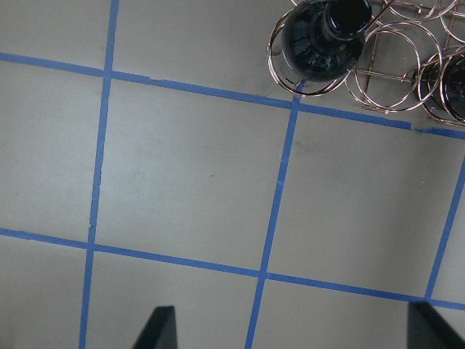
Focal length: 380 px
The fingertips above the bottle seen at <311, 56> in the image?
No.
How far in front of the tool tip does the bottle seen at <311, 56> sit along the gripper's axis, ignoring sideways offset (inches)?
Something like 6.5 in.
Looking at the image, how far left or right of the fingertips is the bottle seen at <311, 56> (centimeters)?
2.9 cm to the right, more or less.
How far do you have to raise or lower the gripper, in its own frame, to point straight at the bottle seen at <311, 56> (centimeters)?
It's 13.9 cm up.
